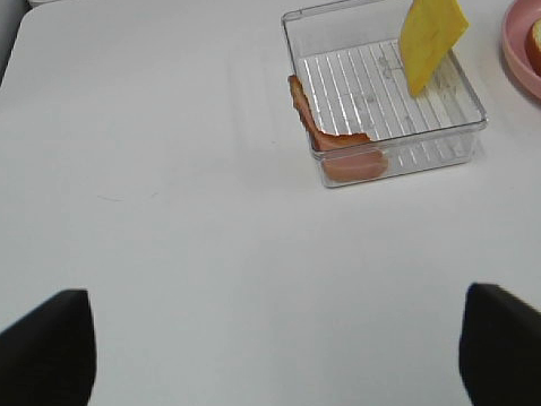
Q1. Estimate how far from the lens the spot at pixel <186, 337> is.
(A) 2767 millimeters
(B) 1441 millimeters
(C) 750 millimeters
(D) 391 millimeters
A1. (D) 391 millimeters

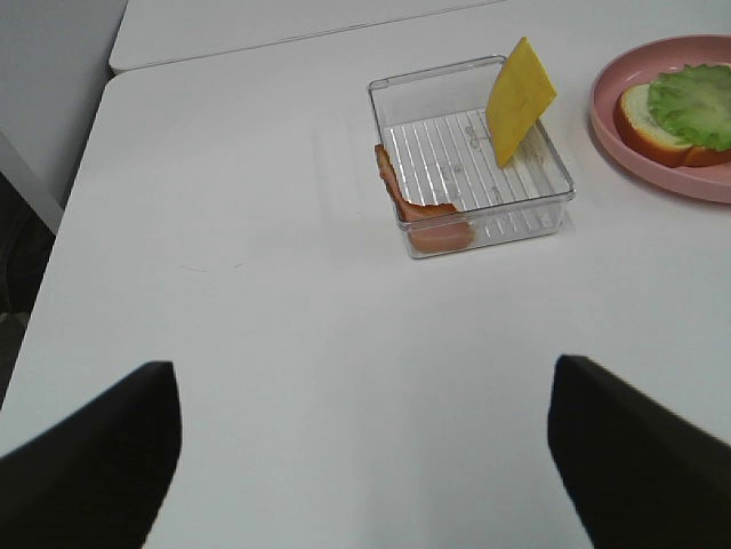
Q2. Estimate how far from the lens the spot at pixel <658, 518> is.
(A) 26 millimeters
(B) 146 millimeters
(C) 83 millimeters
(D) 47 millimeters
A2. (C) 83 millimeters

